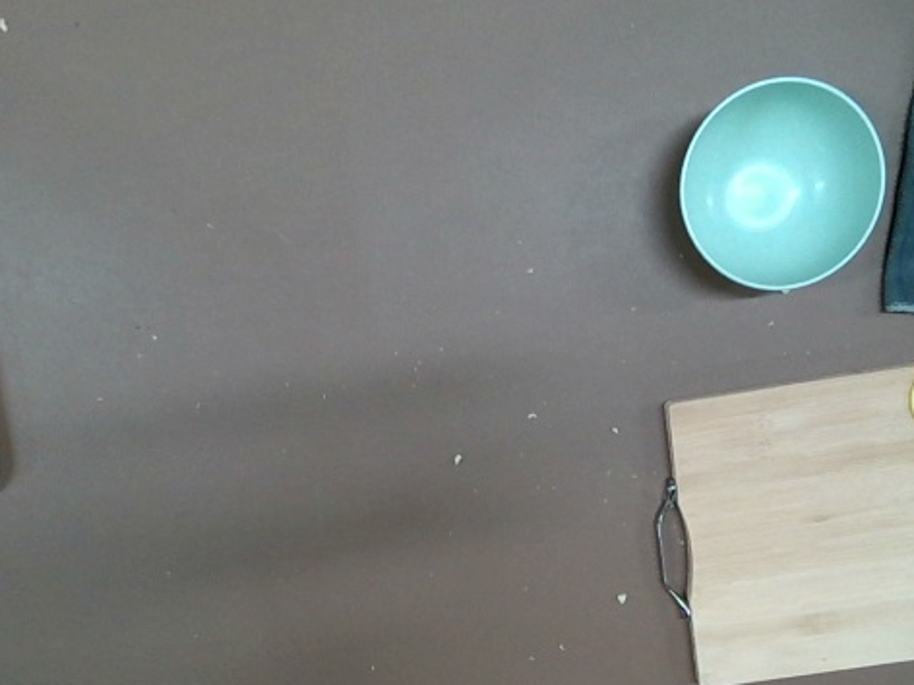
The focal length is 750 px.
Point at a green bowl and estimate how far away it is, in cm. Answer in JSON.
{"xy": [783, 169], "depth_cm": 52.1}
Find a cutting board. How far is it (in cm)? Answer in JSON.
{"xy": [843, 525], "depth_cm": 57.3}
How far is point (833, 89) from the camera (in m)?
0.475
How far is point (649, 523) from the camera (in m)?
0.587
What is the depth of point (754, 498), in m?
0.571
